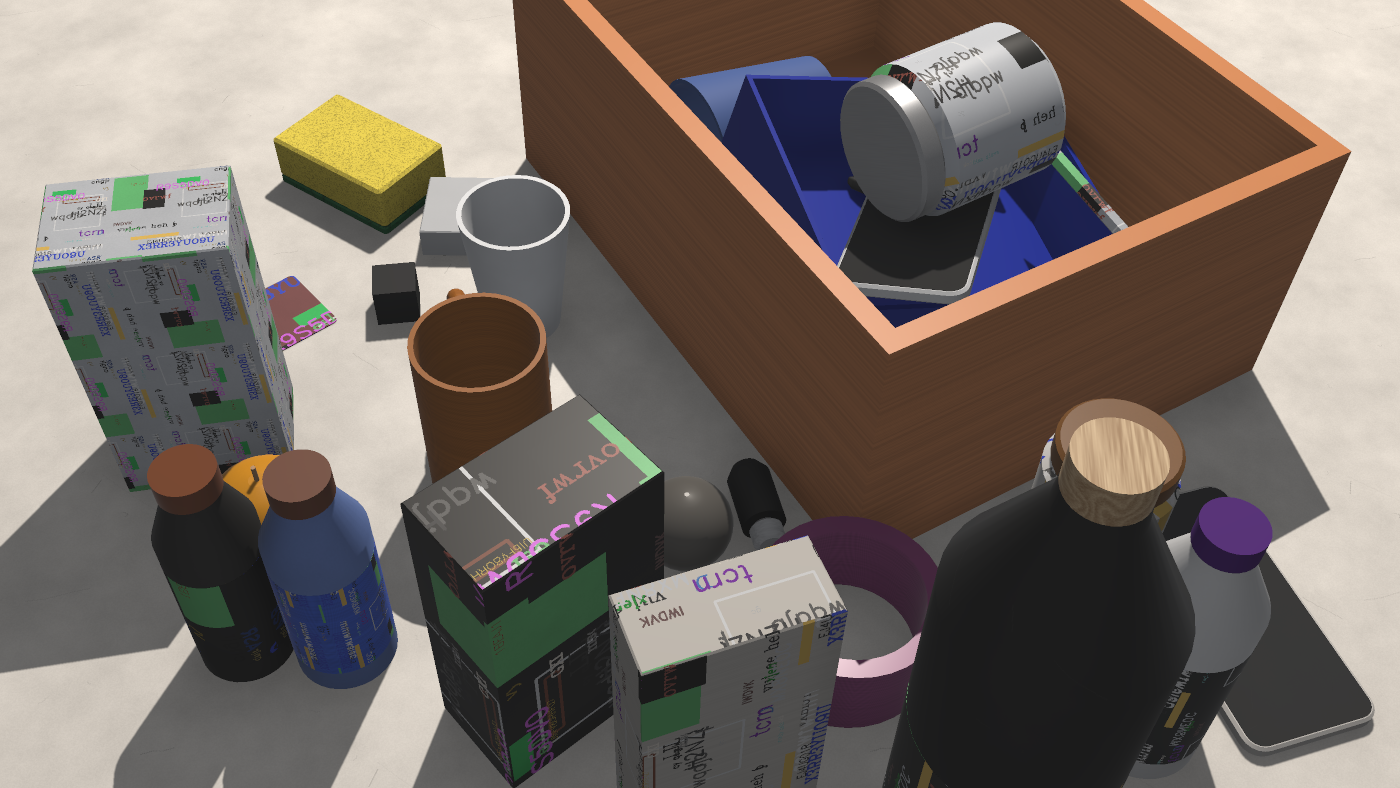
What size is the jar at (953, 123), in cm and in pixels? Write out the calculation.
Real size ~ 11.9 cm
Opposite edges: (849, 165), (1059, 81)
Size in pixels = sqrt((1059 - 849)**2 + (165 - 81)**2) = 226 px
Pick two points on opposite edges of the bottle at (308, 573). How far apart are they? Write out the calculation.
Real size ~ 5.0 cm
Opposite edges: (271, 586), (376, 551)
Size in pixels = sqrt((376 - 271)**2 + (586 - 551)**2) = 111 px
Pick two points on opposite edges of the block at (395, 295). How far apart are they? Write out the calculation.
Real size ~ 3.6 cm
Opposite edges: (393, 264), (398, 322)
Size in pixels = sqrt((398 - 393)**2 + (322 - 264)**2) = 58 px
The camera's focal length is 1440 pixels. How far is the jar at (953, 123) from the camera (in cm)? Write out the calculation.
Distance from the camera = focal length * real size / size in pixels = 1440 * 11.9 / 226 = 75.8 cm
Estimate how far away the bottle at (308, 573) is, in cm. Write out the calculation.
Distance from the camera = focal length * real size / size in pixels = 1440 * 5.0 / 111 = 64.9 cm
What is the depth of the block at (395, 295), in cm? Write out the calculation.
Distance from the camera = focal length * real size / size in pixels = 1440 * 3.6 / 58 = 89.4 cm
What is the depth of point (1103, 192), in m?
0.93
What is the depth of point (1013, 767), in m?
0.50
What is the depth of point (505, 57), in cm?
108.5
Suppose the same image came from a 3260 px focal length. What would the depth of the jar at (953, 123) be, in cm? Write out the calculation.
Distance from the camera = focal length * real size / size in pixels = 3260 * 11.9 / 226 = 171.7 cm
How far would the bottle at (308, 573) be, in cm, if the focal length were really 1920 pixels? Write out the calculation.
Distance from the camera = focal length * real size / size in pixels = 1920 * 5.0 / 111 = 86.5 cm
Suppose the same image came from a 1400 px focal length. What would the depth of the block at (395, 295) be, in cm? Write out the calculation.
Distance from the camera = focal length * real size / size in pixels = 1400 * 3.6 / 58 = 86.9 cm
